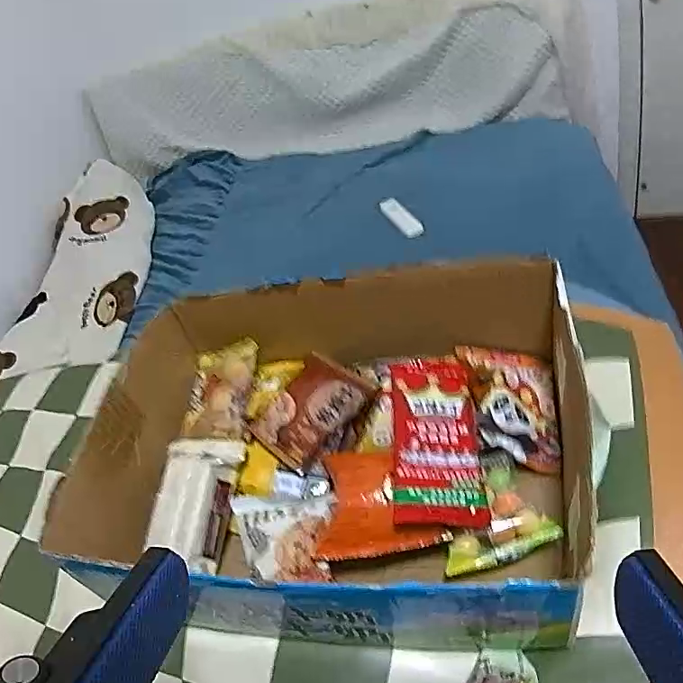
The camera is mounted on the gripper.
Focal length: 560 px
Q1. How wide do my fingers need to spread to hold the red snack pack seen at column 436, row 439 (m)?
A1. approximately 0.056 m

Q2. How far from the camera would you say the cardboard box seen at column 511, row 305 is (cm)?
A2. approximately 41.8 cm

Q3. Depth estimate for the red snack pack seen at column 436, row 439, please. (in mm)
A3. approximately 358 mm

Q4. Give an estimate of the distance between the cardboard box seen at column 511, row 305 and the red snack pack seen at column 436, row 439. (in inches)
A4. approximately 5.1 in

